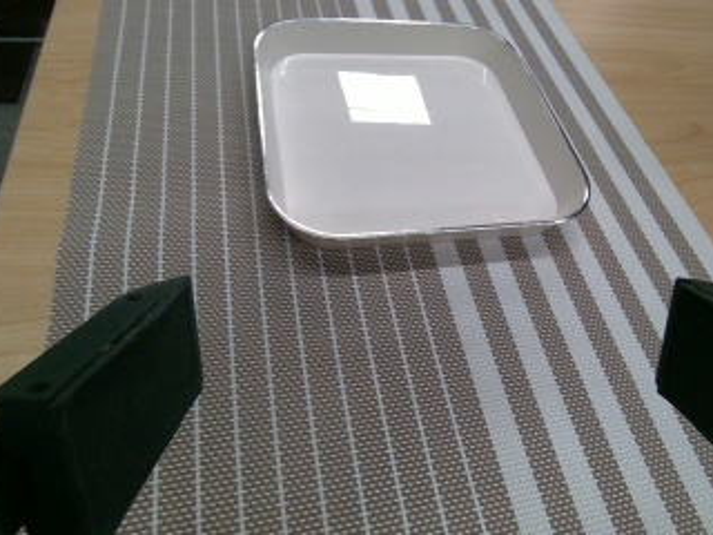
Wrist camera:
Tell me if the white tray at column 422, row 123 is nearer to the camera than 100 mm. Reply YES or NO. NO
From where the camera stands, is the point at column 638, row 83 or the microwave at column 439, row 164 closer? Microwave not found
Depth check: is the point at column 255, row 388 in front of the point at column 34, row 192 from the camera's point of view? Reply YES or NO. YES
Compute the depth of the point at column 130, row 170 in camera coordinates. 222 mm
